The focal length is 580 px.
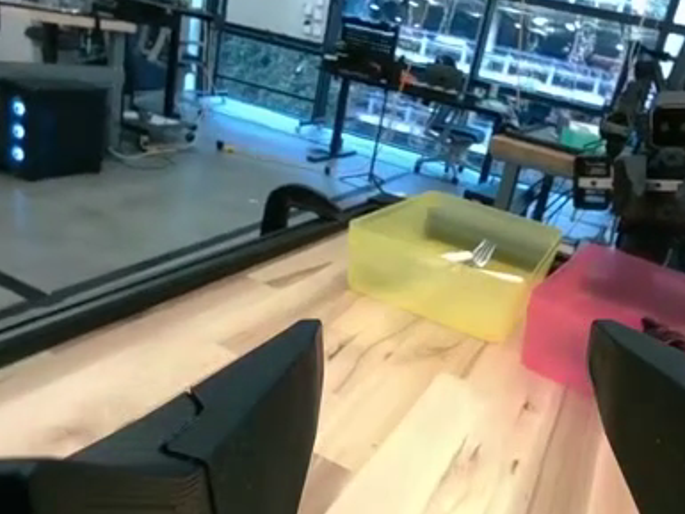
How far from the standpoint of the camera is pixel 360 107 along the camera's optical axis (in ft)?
14.800

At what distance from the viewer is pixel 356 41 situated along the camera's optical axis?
161.88 inches

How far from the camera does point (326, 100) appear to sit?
15.469ft

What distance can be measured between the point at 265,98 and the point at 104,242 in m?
2.676

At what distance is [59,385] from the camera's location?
380mm

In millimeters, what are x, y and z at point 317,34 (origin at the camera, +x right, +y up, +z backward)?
(-189, 1773, -4600)

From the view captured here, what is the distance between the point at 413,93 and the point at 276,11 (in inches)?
55.65

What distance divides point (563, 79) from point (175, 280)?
165.62 inches

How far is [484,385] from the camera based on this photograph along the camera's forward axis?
0.458m

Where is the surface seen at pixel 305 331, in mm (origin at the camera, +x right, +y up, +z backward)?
(-6, -13, -100)

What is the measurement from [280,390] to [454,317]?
47.5 cm

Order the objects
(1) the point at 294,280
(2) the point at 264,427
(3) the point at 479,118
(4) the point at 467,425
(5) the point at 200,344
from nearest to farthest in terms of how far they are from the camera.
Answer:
(2) the point at 264,427 → (4) the point at 467,425 → (5) the point at 200,344 → (1) the point at 294,280 → (3) the point at 479,118

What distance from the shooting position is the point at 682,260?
652 mm

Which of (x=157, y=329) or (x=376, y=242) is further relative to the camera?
(x=376, y=242)

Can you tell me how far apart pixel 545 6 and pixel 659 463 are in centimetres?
459.3

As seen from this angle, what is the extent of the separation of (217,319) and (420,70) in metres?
3.930

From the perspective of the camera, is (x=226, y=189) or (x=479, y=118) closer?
(x=226, y=189)

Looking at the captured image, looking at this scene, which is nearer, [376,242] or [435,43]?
[376,242]

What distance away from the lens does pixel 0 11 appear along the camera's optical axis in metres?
2.799

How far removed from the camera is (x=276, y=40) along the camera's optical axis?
4.740 m

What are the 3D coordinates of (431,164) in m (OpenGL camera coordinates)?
(0.692, 0.713, -4.392)

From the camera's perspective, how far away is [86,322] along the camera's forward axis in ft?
1.435

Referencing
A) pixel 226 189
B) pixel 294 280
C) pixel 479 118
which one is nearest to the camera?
pixel 294 280
